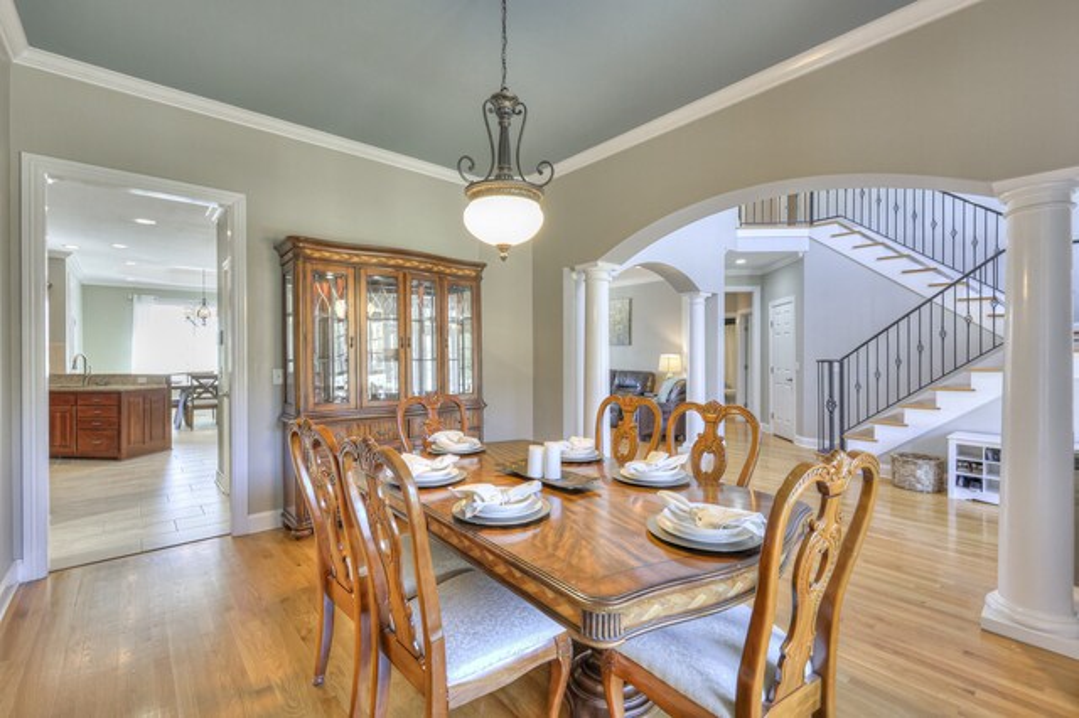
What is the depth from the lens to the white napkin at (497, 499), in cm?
160.6
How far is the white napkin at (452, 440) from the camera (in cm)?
264.5
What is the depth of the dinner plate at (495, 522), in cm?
151.0
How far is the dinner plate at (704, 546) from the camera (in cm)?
132.2
